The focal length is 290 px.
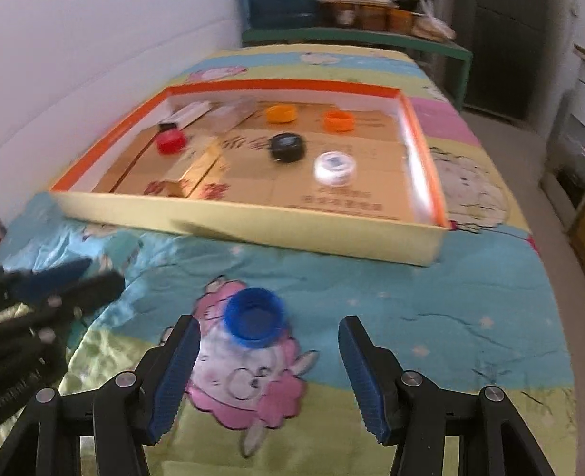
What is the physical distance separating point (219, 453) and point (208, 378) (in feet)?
0.13

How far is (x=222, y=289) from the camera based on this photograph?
0.526 feet

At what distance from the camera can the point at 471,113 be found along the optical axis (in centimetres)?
161.8

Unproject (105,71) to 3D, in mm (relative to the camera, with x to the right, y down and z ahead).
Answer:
(-278, -257, 327)

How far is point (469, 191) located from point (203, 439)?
259 mm

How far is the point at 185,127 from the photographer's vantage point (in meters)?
0.29

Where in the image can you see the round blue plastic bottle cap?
[256, 316]

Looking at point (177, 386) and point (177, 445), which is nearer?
point (177, 386)

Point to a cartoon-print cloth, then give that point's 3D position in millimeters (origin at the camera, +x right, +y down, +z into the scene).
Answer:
(443, 313), at (86, 42, 147)

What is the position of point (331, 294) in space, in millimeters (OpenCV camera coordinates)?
(21, 31, 157)

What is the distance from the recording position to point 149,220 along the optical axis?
0.608 feet

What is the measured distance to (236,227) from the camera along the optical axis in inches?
6.86

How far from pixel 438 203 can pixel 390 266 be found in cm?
4.8

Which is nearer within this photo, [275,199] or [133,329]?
[133,329]

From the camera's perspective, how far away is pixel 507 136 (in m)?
1.43

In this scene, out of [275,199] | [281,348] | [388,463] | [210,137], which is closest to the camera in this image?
[388,463]

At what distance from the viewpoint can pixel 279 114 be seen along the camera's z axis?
11.13 inches

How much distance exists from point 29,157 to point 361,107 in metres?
0.40

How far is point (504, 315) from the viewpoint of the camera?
142mm
